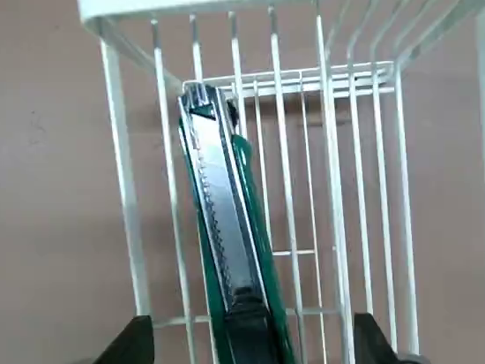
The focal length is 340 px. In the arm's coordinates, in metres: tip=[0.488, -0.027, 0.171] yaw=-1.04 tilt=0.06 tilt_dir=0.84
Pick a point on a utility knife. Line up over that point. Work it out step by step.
Utility knife: at (226, 266)
Where the gripper would land: (256, 316)
Error right in the picture ≈ -0.015 m
Error up in the picture ≈ 0.022 m
Picture right, in the arm's axes = (cos(yaw), sin(yaw)) = (cos(-1.04), sin(-1.04)) = (0.506, -0.862)
Picture up, in the arm's axes = (-sin(yaw), cos(yaw)) = (0.862, 0.506)
Move = error right × picture right + error up × picture up = -0.015 × (0.506, -0.862) + 0.022 × (0.862, 0.506) = (0.011, 0.024) m
Target = tip + move = (0.488, -0.027) + (0.011, 0.024) = (0.499, -0.003) m
Distance to move = √(0.011² + 0.024²) = 0.026 m
Lined up already (within 0.02 m)? 0.026 ≥ 0.02, so no
